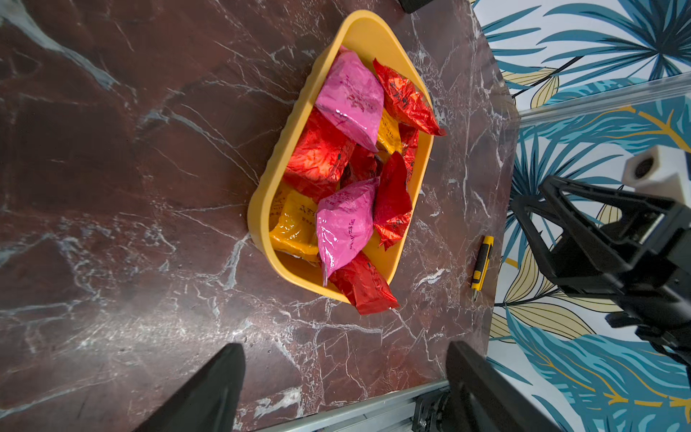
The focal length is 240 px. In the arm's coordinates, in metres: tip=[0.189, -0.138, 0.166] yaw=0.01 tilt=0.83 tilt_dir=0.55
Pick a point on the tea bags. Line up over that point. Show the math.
Tea bags: at (344, 220)
Going straight down, the gripper lands at: (221, 266)
Error right in the image ≈ 0.064 m
Error up in the image ≈ 0.039 m
Image right, in the arm's axes = (cos(yaw), sin(yaw)) = (cos(0.01), sin(0.01)) = (1.000, 0.010)
Image up, in the arm's axes = (-sin(yaw), cos(yaw)) = (-0.010, 1.000)
Move = error right × image right + error up × image up = 0.064 × (1.000, 0.010) + 0.039 × (-0.010, 1.000) = (0.064, 0.040) m
New position = tip + move = (0.189, -0.138) + (0.064, 0.040) = (0.253, -0.098) m
Distance to move = √(0.064² + 0.040²) = 0.075 m
Lined up before moving (within 0.02 m)? 0.075 ≥ 0.02, so no
